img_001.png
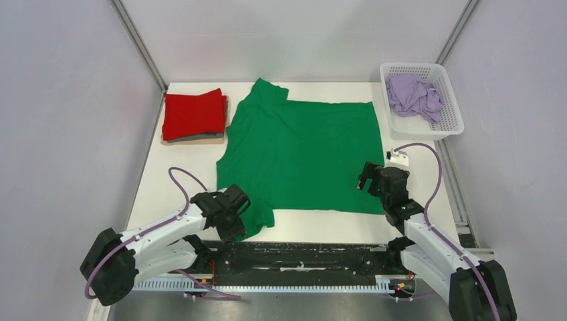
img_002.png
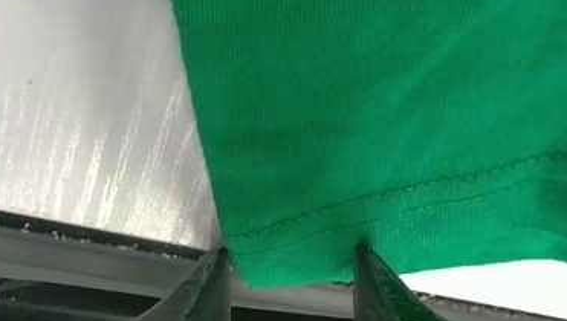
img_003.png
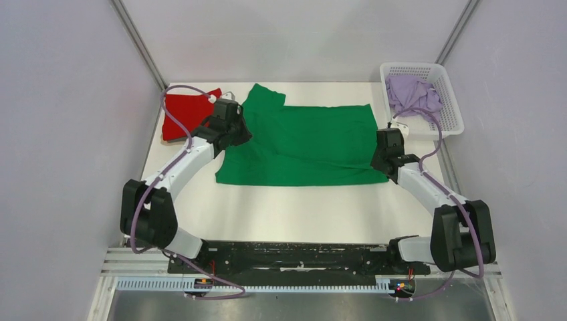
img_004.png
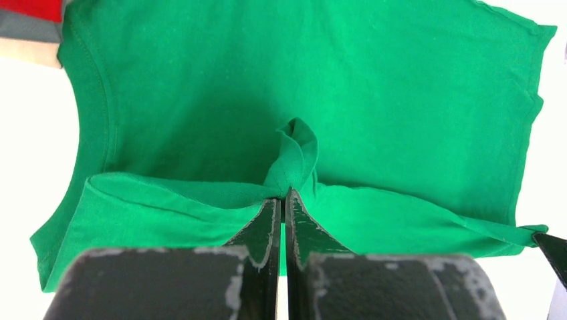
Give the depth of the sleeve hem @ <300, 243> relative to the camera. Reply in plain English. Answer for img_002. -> That's 14.2 cm.
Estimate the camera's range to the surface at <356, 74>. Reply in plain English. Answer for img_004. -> Estimated at 31.6 cm.
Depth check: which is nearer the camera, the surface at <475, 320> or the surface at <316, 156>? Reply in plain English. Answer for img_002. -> That would be the surface at <316, 156>.
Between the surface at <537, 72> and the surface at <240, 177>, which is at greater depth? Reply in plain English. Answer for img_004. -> Farther: the surface at <537, 72>
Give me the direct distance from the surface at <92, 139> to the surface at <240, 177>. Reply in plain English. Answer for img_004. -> It's about 12.5 cm.
